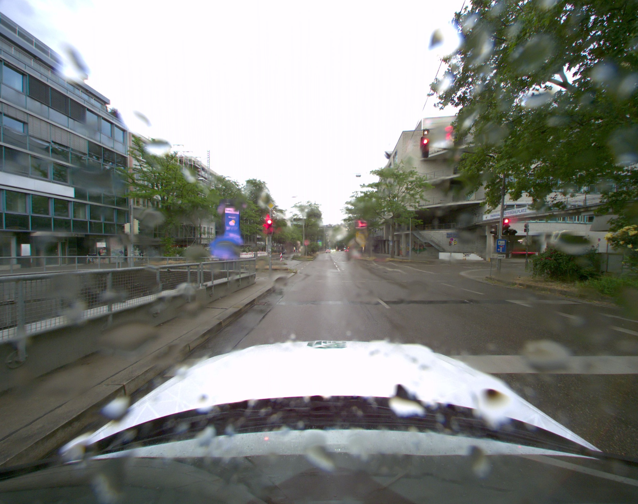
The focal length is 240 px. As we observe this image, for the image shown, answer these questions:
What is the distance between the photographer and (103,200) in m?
25.2

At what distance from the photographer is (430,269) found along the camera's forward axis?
19537 millimetres

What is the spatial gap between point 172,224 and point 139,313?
27742 millimetres

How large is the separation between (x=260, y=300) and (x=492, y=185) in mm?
13747

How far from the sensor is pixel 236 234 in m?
17.2

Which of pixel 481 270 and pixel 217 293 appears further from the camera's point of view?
pixel 481 270

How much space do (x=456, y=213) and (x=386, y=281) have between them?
40031mm

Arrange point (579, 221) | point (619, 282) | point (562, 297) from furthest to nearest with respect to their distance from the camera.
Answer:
point (579, 221), point (562, 297), point (619, 282)

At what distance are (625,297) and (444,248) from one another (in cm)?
3486

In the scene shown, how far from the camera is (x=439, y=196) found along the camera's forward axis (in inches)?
1628

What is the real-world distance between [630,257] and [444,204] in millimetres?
33430

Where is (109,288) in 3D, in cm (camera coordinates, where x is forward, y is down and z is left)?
(348, 55, 312)

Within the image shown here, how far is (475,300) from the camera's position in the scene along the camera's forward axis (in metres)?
7.22

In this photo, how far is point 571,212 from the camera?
18.7m

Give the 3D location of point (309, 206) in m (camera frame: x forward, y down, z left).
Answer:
(47.87, -8.67, 2.86)

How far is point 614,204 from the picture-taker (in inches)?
541

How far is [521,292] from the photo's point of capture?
877 cm

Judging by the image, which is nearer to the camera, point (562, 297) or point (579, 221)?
point (562, 297)

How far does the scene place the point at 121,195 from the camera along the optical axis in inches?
977

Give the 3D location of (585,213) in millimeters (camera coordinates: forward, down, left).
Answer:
(17622, -2676, -19318)

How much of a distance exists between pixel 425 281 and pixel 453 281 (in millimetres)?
1370

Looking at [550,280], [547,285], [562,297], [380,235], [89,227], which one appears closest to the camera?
[562,297]

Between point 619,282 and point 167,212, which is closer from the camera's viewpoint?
point 619,282
